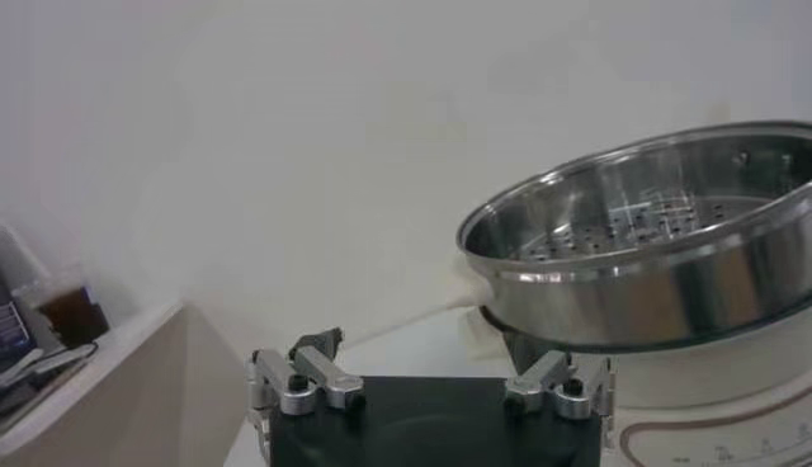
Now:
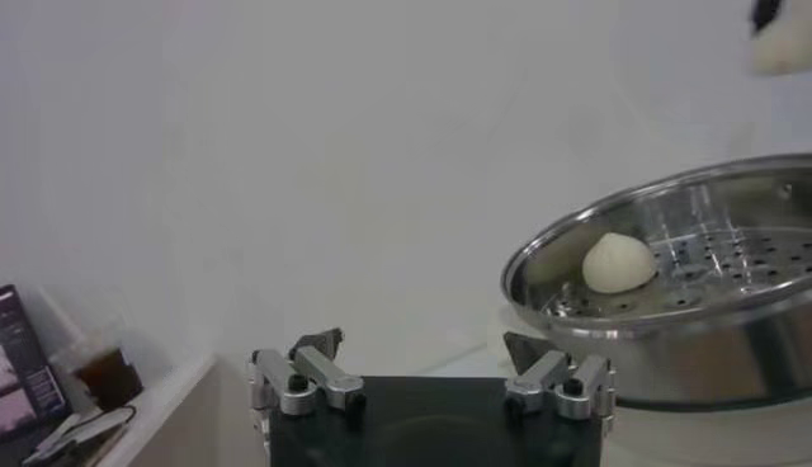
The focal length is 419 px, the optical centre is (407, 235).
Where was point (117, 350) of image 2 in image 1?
[82, 290]
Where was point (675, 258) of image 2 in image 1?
[631, 222]
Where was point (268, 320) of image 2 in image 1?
[237, 269]
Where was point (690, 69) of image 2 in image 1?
[672, 41]
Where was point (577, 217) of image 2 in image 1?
[541, 179]
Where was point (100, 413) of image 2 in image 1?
[64, 349]
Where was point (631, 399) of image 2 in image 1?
[559, 341]
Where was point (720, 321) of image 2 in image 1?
[645, 264]
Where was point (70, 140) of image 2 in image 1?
[34, 70]
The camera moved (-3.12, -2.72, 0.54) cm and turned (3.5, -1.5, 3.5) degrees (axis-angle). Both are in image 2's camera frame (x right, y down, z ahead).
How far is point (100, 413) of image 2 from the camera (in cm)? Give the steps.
Match in image 1: (64, 349)
Lens distortion: small
With the camera's turn undone = (64, 349) rotated by (-3.5, 1.5, -3.5) degrees = (84, 395)
Parallax in y = 395 - 413 = -18 px
Pixels from centre = 395 - 235 = 160 px
Depth = (focal length · move down - pixels from centre · move ahead) / parallax = (419 · (-2.72) - 160 · 0.54) / (-18) = (-1139.68 - 86.4) / (-18) = -1226.08 / (-18) = 68.1 cm
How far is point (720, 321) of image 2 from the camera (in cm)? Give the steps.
Match in image 1: (645, 264)
Lens distortion: small
With the camera's turn undone = (645, 264) rotated by (-3.5, 1.5, -3.5) degrees = (663, 275)
Parallax in x = 663 - 720 = -57 px
Pixels from centre = 663 - 407 = 256 px
Depth = (focal length · move right - pixels from centre · move ahead) / parallax = (419 · (-3.12) - 256 · 0.54) / (-57) = (-1307.28 - 138.24) / (-57) = -1445.52 / (-57) = 25.4 cm
